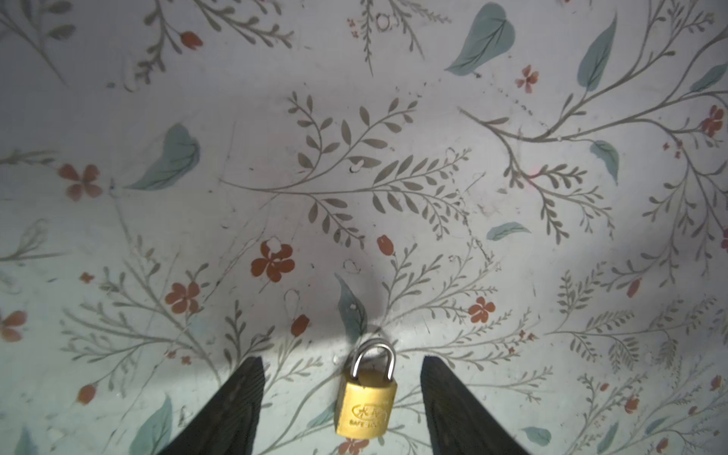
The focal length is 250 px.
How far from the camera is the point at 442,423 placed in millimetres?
80

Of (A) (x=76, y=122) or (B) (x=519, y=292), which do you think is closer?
(A) (x=76, y=122)

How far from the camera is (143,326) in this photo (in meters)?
0.098

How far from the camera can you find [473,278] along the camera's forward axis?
4.90 inches

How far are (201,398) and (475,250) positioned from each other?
5.37 inches

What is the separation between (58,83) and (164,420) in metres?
0.122

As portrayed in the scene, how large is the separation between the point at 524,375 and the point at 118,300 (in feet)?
0.650

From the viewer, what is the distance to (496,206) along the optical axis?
12.0cm

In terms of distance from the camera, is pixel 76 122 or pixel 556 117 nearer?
pixel 76 122

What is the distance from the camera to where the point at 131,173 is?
89mm

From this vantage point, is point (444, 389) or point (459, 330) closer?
point (444, 389)

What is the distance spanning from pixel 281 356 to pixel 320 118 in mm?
94

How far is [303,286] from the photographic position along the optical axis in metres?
0.108

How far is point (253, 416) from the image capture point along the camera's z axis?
3.30 inches

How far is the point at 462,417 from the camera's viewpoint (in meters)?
0.064

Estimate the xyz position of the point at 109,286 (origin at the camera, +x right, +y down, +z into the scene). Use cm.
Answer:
(-8.5, 2.1, 9.3)

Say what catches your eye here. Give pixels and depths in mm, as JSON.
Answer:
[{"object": "tabletop", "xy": [512, 236], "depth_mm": 125}, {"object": "padlock", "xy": [368, 397], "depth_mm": 110}, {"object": "shackle", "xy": [374, 344], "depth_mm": 117}]

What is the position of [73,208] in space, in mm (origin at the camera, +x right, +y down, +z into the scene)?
(-92, -5, 87)
